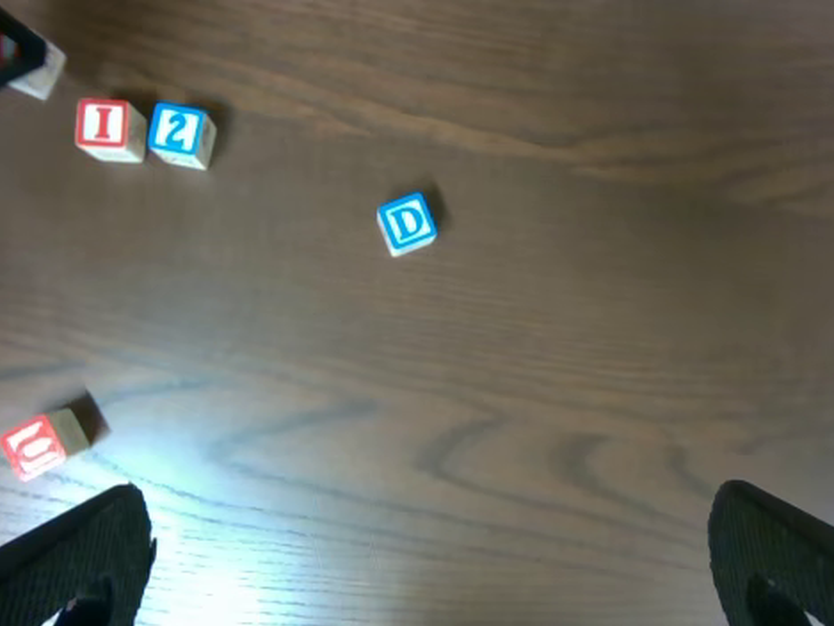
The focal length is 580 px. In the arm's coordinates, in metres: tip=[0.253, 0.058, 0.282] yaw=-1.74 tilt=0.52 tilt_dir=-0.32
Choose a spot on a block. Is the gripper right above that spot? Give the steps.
Block: pixel (184, 132)
Going straight down, the gripper lands at: (385, 405)
Gap right in the image ≈ -0.126 m
Gap up in the image ≈ 0.168 m
Image right, in the arm's axes = (cos(yaw), sin(yaw)) = (cos(-1.74), sin(-1.74)) = (-0.168, -0.986)
Image up, in the arm's axes = (-sin(yaw), cos(yaw)) = (0.986, -0.168)
Move = gap right × image right + gap up × image up = -0.126 × (-0.168, -0.986) + 0.168 × (0.986, -0.168) = (0.187, 0.096) m
Target = tip + move = (0.253, 0.058) + (0.187, 0.096) = (0.440, 0.154) m
Distance to move = √(0.187² + 0.096²) = 0.210 m
Lined up (within 0.02 m)? 0.210 ≥ 0.02, so no
